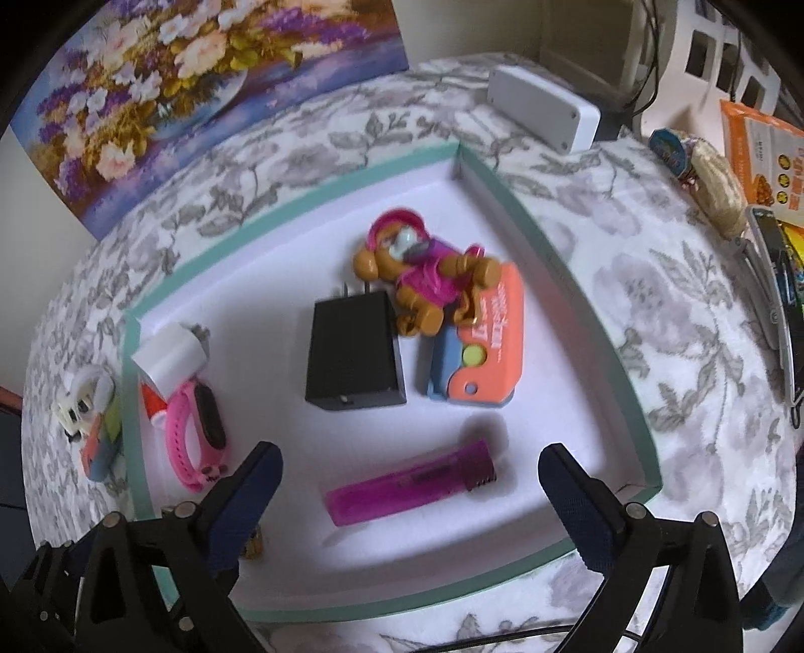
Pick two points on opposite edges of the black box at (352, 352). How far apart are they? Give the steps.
Actual size ≈ 4.1 cm
Edges: (308, 358), (398, 346)
Size in pixels = √((398 − 308)² + (358 − 346)²) = 91 px
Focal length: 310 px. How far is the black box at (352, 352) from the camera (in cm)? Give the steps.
Depth = focal length × actual size ÷ size in pixels = 310 × 4.1 ÷ 91 = 14.0 cm
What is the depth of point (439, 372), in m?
0.133
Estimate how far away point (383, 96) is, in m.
0.255
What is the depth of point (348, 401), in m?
0.133
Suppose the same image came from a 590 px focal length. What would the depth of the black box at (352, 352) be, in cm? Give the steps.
Depth = focal length × actual size ÷ size in pixels = 590 × 4.1 ÷ 91 = 26.6 cm
